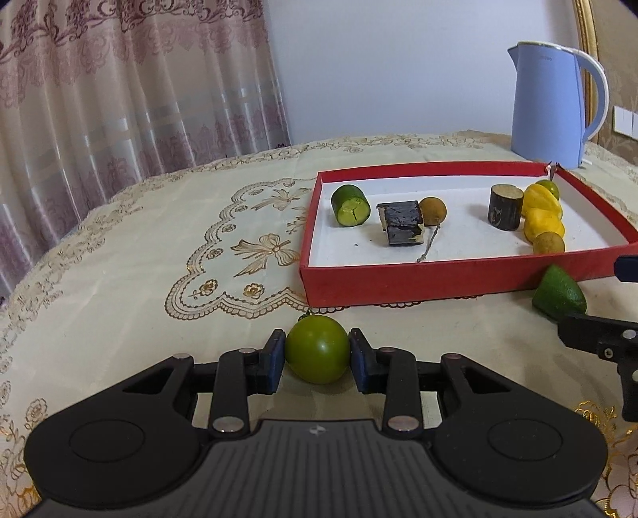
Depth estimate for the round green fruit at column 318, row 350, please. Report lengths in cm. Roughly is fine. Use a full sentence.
Looking through the camera, the round green fruit at column 318, row 350 is about 13 cm away.
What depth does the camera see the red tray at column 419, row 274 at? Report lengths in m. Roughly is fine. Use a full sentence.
The estimated depth of the red tray at column 419, row 274 from the camera is 0.17 m.
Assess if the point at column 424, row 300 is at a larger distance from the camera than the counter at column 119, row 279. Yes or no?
no
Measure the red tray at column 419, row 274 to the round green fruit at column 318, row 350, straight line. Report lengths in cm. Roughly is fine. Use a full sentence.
The real-world distance between the red tray at column 419, row 274 and the round green fruit at column 318, row 350 is approximately 8 cm.
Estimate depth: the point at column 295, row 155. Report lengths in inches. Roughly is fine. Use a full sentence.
The z-distance from the camera to the point at column 295, row 155 is 21 in.
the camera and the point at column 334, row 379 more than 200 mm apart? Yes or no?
no
